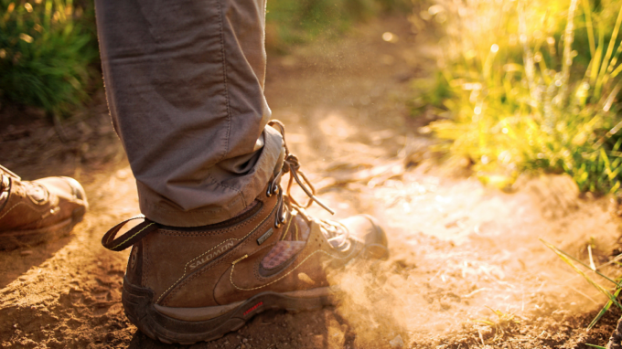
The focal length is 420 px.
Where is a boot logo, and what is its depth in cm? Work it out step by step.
Pixel: (212, 255)
Edges: (190, 268), (233, 242)
Size in pixels = √((233 − 190)² + (268 − 242)²) = 50 px
Real size ≈ 4.7 cm
Distance from the camera = focal length × real size / size in pixels = 420 × 4.7 / 50 = 39.5 cm
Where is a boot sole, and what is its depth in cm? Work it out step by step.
Pixel: (215, 323)
Edges: (129, 318), (332, 303)
Size in pixels = √((332 − 129)² + (318 − 303)²) = 204 px
Real size ≈ 19.5 cm
Distance from the camera = focal length × real size / size in pixels = 420 × 19.5 / 204 = 40.1 cm
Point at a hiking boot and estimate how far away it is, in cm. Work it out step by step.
Pixel: (239, 265)
Edges: (123, 295), (379, 227)
Size in pixels = √((379 − 123)² + (295 − 227)²) = 265 px
Real size ≈ 25.7 cm
Distance from the camera = focal length × real size / size in pixels = 420 × 25.7 / 265 = 40.7 cm
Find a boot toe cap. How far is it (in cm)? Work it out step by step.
Pixel: (369, 235)
Edges: (352, 216), (387, 257)
Size in pixels = √((387 − 352)² + (257 − 216)²) = 54 px
Real size ≈ 6.4 cm
Distance from the camera = focal length × real size / size in pixels = 420 × 6.4 / 54 = 49.8 cm
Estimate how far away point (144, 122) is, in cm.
32.8
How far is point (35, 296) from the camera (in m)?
0.427
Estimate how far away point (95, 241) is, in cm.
52.8
